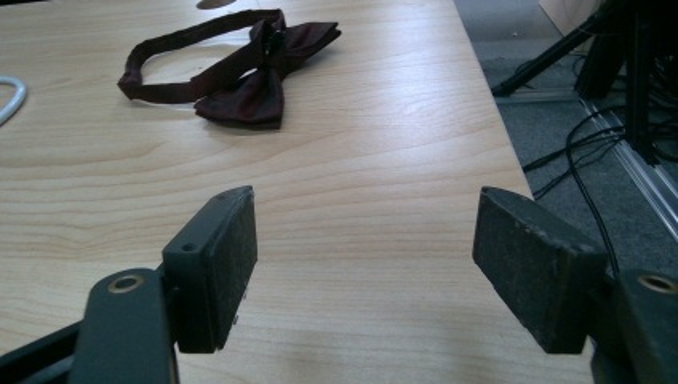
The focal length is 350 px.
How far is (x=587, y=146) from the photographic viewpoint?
1067 mm

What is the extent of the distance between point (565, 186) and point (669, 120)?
359mm

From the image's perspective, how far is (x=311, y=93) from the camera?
0.757 ft

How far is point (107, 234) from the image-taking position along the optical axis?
0.168 metres

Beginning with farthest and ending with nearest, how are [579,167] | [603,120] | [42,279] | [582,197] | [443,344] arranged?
[603,120] > [579,167] > [582,197] > [42,279] > [443,344]

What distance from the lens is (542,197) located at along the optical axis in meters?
0.968

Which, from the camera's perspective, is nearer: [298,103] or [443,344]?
[443,344]

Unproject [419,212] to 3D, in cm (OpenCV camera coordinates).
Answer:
(3.6, 0.9, 15.3)

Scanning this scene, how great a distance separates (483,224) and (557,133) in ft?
4.068

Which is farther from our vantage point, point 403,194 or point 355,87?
point 355,87

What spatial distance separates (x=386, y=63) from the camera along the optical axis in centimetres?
24.5

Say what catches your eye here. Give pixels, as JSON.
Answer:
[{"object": "bow tie", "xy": [251, 68]}]

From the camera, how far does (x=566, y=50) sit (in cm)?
111.8

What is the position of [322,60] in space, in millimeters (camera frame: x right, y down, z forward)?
(-12, -99, 261)

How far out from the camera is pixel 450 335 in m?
0.117

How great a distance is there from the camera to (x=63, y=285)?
151 millimetres

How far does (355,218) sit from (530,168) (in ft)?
3.459
